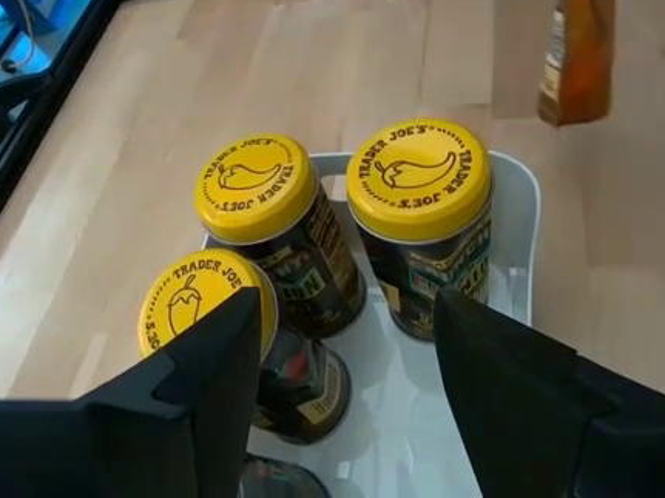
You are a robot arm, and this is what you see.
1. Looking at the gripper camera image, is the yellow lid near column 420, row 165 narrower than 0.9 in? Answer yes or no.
No.
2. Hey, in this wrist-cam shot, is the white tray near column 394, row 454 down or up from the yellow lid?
Down.
